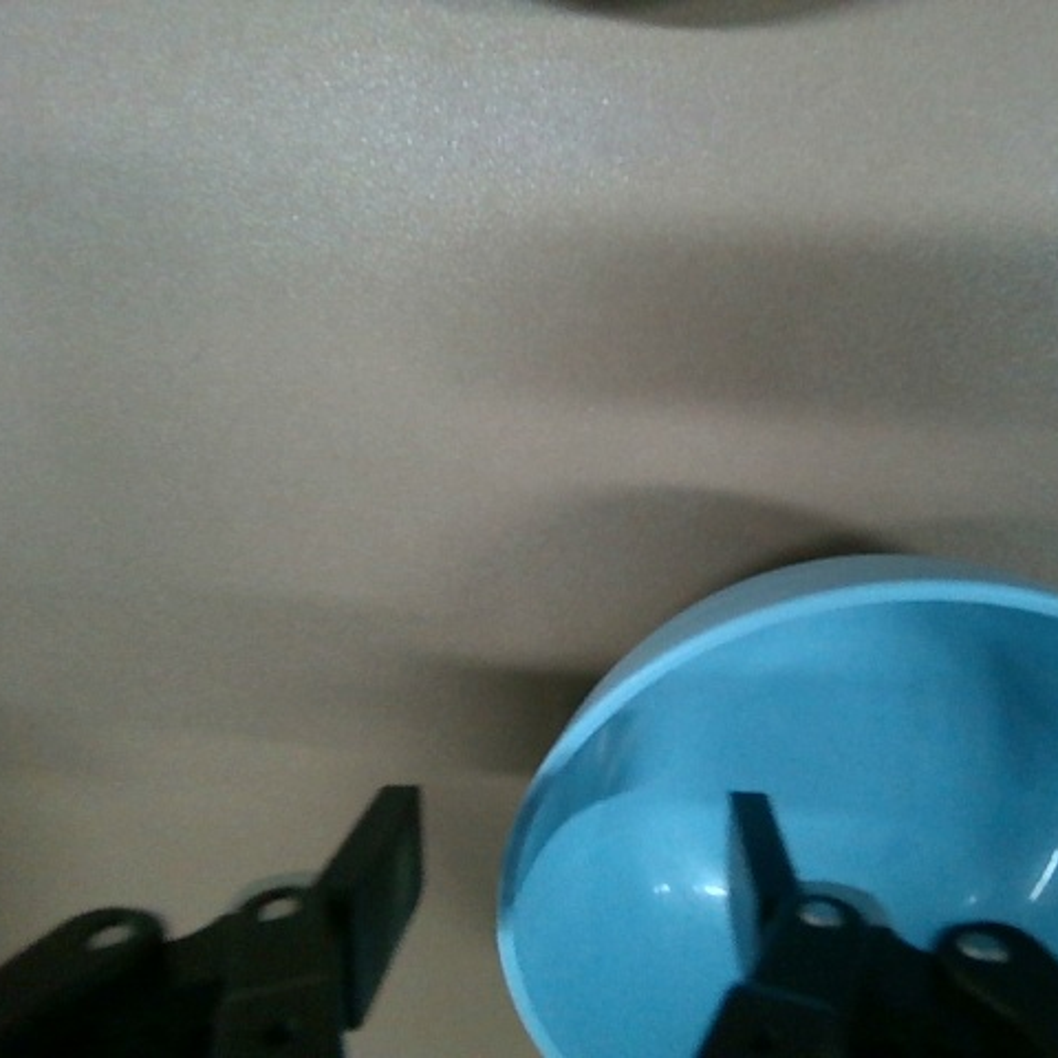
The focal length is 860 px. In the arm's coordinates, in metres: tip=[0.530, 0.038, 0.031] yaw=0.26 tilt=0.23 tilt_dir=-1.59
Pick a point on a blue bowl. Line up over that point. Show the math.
Blue bowl: at (968, 743)
Going straight down, the gripper lands at: (582, 810)
Error right in the image: about 0.084 m
Error up in the image: about 0.007 m
Image right, in the arm's axes = (cos(yaw), sin(yaw)) = (cos(0.26), sin(0.26)) = (0.966, 0.257)
Image up, in the arm's axes = (-sin(yaw), cos(yaw)) = (-0.257, 0.966)
Move = error right * image right + error up * image up = 0.084 * (0.966, 0.257) + 0.007 * (-0.257, 0.966) = (0.079, 0.028) m
New position = tip + move = (0.530, 0.038) + (0.079, 0.028) = (0.609, 0.066) m
Length of the move = sqrt(0.079^2 + 0.028^2) = 0.084 m
Lined up already (within 0.02 m)? 0.084 >= 0.02, so no
